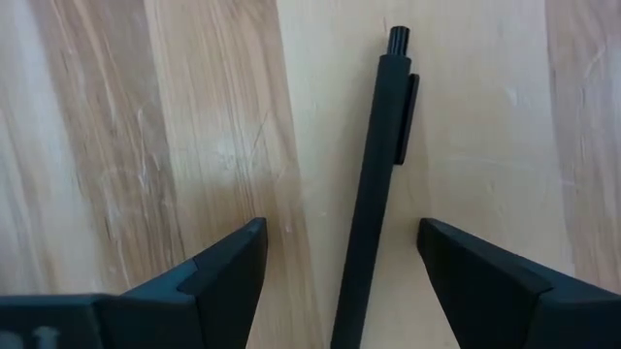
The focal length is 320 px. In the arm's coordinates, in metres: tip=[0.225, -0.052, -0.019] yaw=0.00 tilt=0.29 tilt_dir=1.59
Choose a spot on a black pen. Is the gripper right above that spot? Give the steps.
Black pen: at (374, 184)
Where the gripper would land: (342, 232)
Offset right in the picture ≈ 0.009 m
Offset up in the picture ≈ 0.018 m
Picture right, in the arm's axes = (cos(yaw), sin(yaw)) = (cos(0.00), sin(0.00)) = (1.000, 0.000)
Picture up, in the arm's axes = (-sin(yaw), cos(yaw)) = (0.000, 1.000)
Move = offset right × picture right + offset up × picture up = 0.009 × (1.000, 0.000) + 0.018 × (0.000, 1.000) = (0.009, 0.018) m
Target = tip + move = (0.225, -0.052) + (0.009, 0.018) = (0.234, -0.034) m
Length of the move = √(0.009² + 0.018²) = 0.02012 m
Lined up (within 0.02 m)? 0.02012 ≥ 0.02, so no
